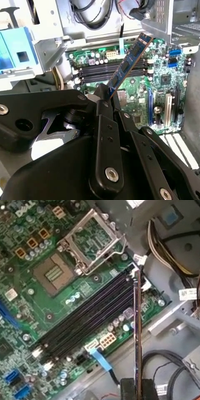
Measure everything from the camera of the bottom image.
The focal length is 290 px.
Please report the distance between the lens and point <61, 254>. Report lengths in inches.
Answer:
13.8 in.
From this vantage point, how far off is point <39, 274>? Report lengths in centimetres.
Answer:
35.3 cm.
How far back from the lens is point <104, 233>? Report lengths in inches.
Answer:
13.6 in.
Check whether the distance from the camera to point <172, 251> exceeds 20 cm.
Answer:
Yep.
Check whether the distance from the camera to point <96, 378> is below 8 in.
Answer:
Nope.
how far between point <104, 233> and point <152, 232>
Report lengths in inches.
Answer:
2.3 in.
